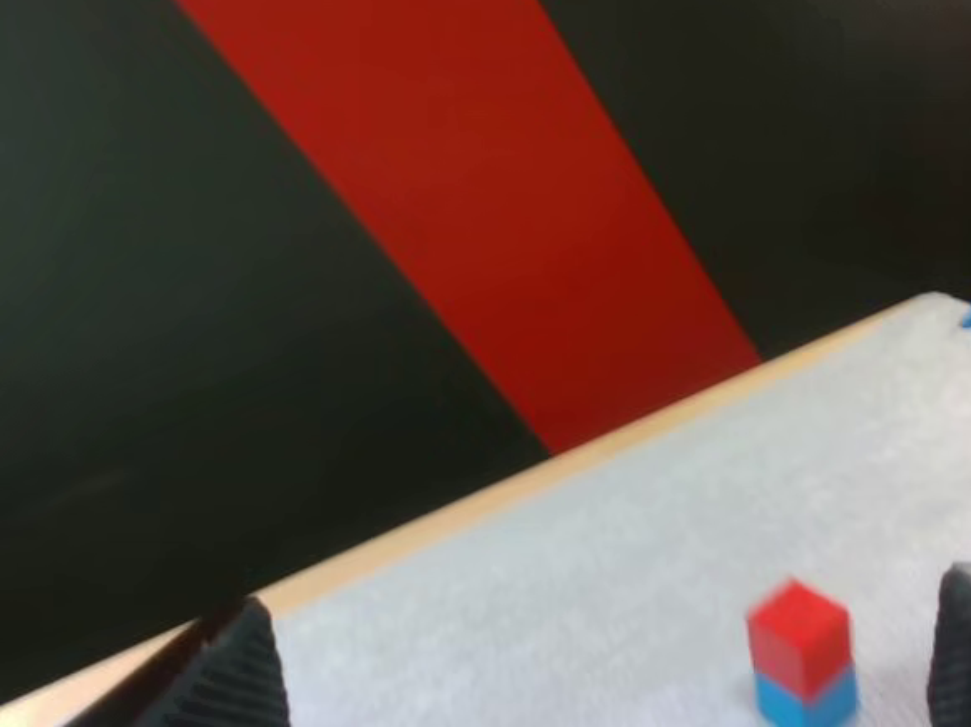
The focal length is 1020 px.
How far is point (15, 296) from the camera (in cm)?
90.7
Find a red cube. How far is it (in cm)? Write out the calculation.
Location: (799, 630)
Opposite edges: (752, 610), (847, 668)
Span in pixels = √((847 − 752)² + (668 − 610)²) = 111 px
True span ≈ 5.7 cm
Depth = focal length × true span / span in pixels = 1020 × 5.7 / 111 = 52.4 cm
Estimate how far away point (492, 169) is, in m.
1.063
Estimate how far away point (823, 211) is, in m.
1.277
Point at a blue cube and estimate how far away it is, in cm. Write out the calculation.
Location: (833, 701)
Opposite edges: (759, 703), (856, 695)
Span in pixels = √((856 − 759)² + (703 − 695)²) = 97 px
True span ≈ 5.2 cm
Depth = focal length × true span / span in pixels = 1020 × 5.2 / 97 = 54.7 cm
